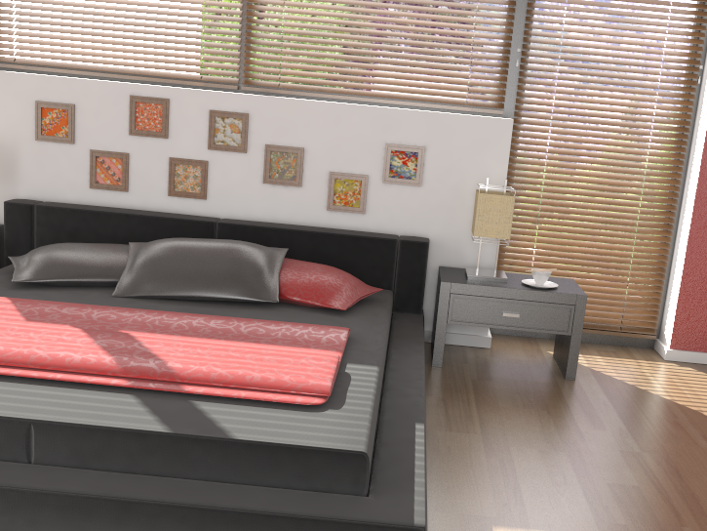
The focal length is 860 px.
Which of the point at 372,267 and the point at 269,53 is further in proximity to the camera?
the point at 269,53

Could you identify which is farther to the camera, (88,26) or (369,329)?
(88,26)

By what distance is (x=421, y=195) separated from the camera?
14.7ft

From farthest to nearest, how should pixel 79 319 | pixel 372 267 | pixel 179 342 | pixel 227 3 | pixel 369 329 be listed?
pixel 227 3
pixel 372 267
pixel 369 329
pixel 79 319
pixel 179 342

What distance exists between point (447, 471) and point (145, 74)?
2.86 m

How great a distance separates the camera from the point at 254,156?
450cm

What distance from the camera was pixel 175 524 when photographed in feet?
7.28

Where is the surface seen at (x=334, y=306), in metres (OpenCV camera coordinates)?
(-0.08, 0.18, 3.76)

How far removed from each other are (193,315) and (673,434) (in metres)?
2.01

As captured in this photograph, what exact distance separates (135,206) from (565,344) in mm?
2325

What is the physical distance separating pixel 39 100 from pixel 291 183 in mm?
1346

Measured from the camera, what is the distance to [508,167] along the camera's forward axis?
468cm

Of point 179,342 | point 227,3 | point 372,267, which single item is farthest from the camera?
point 227,3

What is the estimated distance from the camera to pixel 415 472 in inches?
98.5

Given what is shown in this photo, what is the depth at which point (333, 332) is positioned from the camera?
332 centimetres

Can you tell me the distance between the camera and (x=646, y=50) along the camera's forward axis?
178 inches

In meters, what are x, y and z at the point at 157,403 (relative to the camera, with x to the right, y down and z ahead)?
(-0.58, 0.41, 2.56)

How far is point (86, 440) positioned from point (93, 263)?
168 centimetres

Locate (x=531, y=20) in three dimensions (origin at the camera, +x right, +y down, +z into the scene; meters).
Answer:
(0.93, -1.27, 4.53)

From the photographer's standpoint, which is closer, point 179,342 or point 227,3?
point 179,342

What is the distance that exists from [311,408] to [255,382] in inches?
8.1

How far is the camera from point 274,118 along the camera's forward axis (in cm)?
446

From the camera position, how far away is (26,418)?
2379 millimetres
